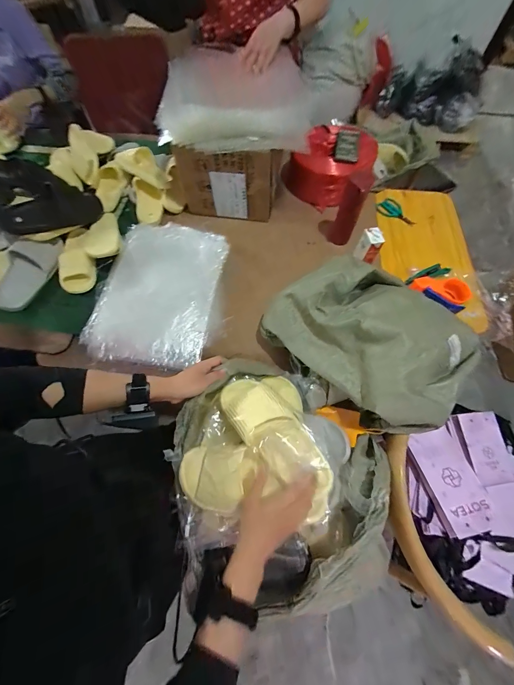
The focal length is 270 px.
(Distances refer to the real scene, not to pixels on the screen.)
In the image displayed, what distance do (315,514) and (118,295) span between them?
72.2cm

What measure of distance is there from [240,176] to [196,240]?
22.2cm

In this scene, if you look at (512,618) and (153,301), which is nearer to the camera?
(153,301)

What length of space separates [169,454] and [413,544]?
1.615 feet

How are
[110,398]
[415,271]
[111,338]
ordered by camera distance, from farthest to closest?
[415,271]
[111,338]
[110,398]

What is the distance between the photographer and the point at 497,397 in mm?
1305

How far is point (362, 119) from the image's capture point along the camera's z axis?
2019mm

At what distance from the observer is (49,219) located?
772 millimetres

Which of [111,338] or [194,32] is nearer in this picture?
[111,338]

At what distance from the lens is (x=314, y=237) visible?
870 mm

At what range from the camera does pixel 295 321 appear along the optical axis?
64.1 centimetres

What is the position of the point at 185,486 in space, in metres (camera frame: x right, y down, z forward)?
(-0.129, 0.260, 0.491)

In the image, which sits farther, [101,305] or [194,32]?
[194,32]

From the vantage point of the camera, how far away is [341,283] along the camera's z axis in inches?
23.84

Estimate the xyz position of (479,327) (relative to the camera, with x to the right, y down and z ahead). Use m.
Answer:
(0.626, -0.043, 0.768)

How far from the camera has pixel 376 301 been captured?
602 millimetres

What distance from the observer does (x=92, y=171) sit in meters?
0.894

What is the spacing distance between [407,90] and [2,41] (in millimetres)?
2125

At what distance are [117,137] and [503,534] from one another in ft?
5.627

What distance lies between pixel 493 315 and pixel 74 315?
1196 mm

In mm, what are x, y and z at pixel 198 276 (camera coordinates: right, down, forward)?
(-165, -188, 772)

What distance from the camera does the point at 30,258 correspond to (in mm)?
788

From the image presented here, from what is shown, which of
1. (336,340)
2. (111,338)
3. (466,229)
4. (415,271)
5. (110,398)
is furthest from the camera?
(466,229)
